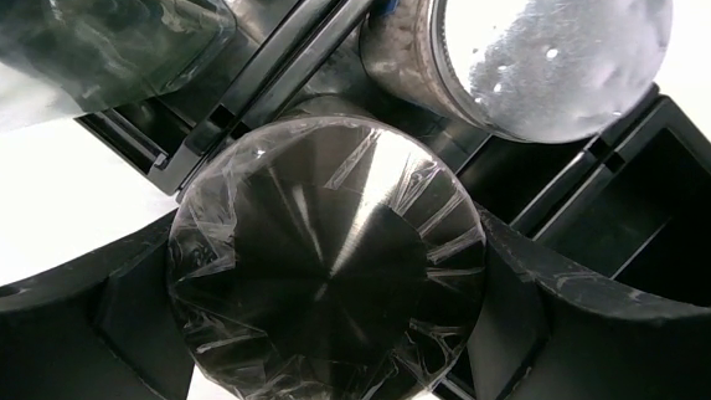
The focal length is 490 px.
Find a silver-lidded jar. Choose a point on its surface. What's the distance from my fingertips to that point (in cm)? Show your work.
Where the fingertips would meet: at (335, 207), depth ~ 14.9 cm
Silver-lidded jar: at (325, 278), depth ~ 10.3 cm
Forward = object depth - fingertip depth = 10.3 - 14.9 = -4.6 cm
Right of the fingertips ~ 0.0 cm
Down from the fingertips ~ 1.0 cm
Straight-line distance = sqrt(forward**2 + right**2 + down**2) = sqrt((-4.6)**2 + 0.0**2 + 1.0**2) = 4.7 cm
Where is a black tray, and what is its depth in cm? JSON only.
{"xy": [294, 18], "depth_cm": 17.8}
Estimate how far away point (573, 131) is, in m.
0.117
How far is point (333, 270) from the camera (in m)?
0.103
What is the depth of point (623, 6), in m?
0.112
